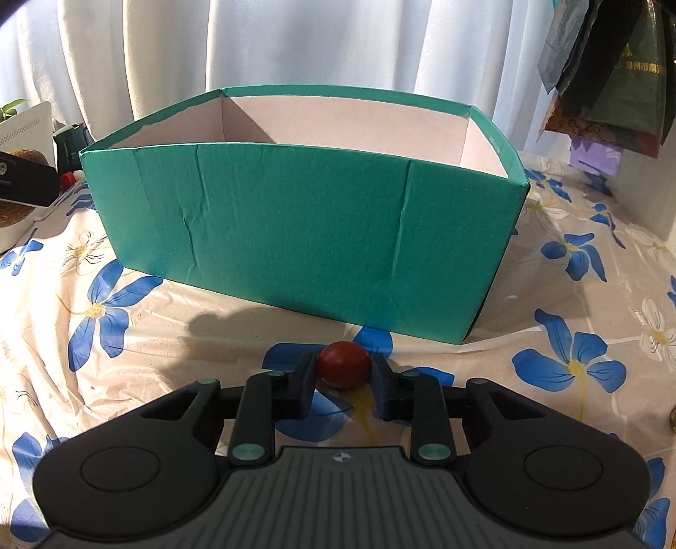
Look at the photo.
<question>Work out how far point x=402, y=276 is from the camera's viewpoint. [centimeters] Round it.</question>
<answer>16 centimeters</answer>
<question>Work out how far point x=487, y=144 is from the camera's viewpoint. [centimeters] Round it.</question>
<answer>20 centimeters</answer>
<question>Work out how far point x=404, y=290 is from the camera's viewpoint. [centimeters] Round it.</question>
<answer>16 centimeters</answer>
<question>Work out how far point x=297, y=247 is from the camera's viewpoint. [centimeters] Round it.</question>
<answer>16 centimeters</answer>
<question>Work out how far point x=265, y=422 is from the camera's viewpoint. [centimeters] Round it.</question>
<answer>7 centimeters</answer>
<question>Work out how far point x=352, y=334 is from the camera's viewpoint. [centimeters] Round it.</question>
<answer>19 centimeters</answer>
